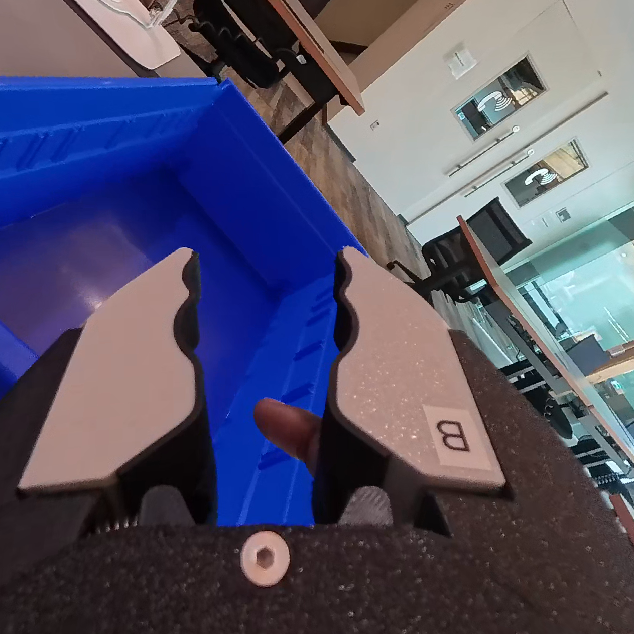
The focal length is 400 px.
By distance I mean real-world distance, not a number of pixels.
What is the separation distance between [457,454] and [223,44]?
1785 mm

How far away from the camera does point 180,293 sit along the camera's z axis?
100 mm

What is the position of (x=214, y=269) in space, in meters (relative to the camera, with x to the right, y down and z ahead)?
(-0.097, -0.045, 0.360)

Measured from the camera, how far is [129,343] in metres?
0.084

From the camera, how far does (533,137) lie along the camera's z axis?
15.065 ft

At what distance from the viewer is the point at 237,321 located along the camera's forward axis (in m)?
0.351

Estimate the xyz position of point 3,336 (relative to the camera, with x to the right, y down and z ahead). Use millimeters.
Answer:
(-120, 7, 143)

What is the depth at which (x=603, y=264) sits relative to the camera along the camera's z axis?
5068mm

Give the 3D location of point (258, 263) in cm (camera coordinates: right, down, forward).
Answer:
(-6.4, -5.8, 41.6)

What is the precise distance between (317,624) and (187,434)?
0.034m

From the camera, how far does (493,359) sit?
5.260 m

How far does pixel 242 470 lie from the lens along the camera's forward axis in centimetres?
22.6

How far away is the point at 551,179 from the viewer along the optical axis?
4.927 m

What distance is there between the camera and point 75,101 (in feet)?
0.563
